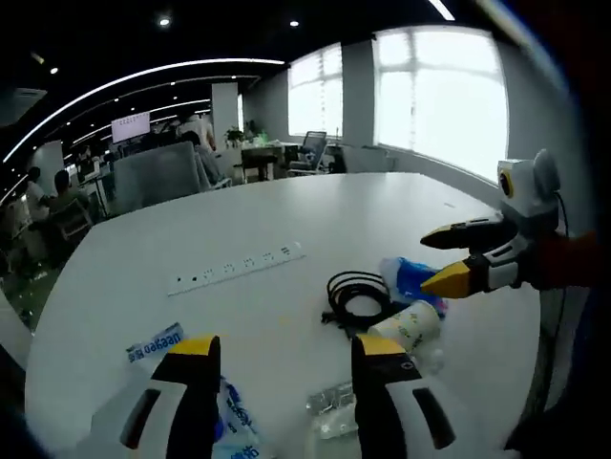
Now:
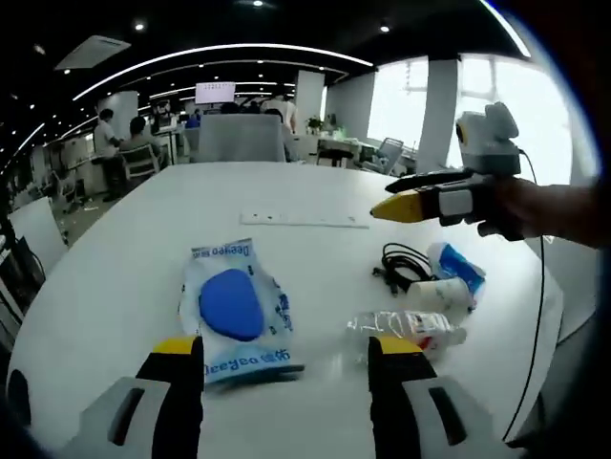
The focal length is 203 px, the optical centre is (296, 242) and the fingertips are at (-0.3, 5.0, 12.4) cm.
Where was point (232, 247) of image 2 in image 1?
[162, 339]
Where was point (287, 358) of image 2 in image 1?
[256, 453]
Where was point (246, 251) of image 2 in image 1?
[177, 338]
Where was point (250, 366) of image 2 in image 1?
out of view
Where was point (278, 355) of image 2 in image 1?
[246, 451]
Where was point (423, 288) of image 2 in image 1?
[383, 332]
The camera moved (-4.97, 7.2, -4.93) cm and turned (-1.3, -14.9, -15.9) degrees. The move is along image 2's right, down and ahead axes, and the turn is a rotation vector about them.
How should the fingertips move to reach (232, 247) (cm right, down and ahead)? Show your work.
Match in image 1: (162, 339)
Lens distortion: too large to triangulate
Estimated depth ≈ 31.7 cm
Right of the camera ≈ -10.3 cm
Down from the camera ≈ 0.8 cm
Offset = (right, down, depth) - fingertips = (-10.3, 0.8, 31.7) - (-0.3, 5.0, 12.4) = (-10.0, -4.2, 19.3) cm
Between the fingers? no
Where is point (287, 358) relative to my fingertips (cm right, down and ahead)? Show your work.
Match in image 1: (256, 453)
Lens distortion: too large to triangulate
Estimated depth ≈ 18.5 cm
Right of the camera ≈ -0.9 cm
Down from the camera ≈ 11.9 cm
Offset = (right, down, depth) - fingertips = (-0.9, 11.9, 18.5) - (-0.3, 5.0, 12.4) = (-0.6, 6.9, 6.1) cm
Between the fingers? no
